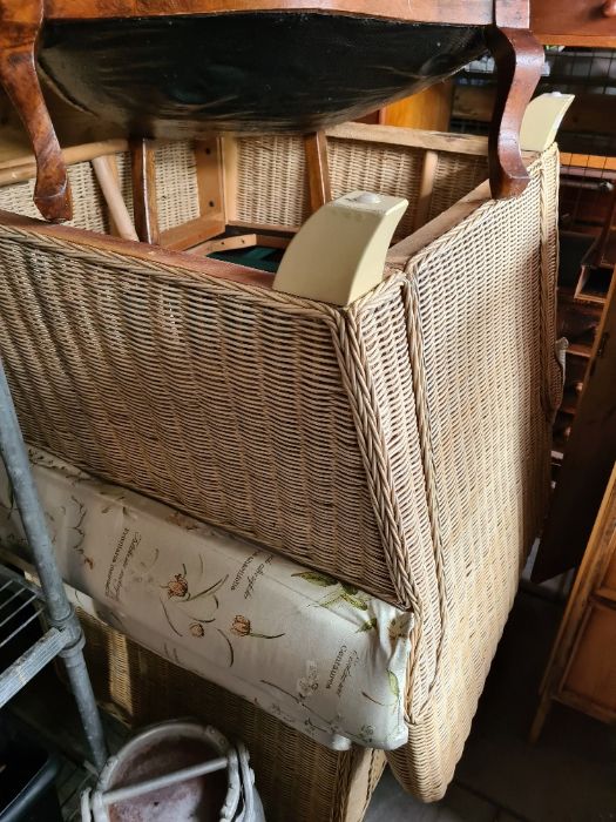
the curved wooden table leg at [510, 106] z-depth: 47.4 inches
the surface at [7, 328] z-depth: 47.5 inches
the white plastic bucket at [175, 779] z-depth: 52.4 inches
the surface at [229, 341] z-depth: 39.1 inches
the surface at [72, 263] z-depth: 42.1 inches
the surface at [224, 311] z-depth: 38.5 inches
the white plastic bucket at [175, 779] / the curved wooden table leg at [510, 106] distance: 44.4 inches
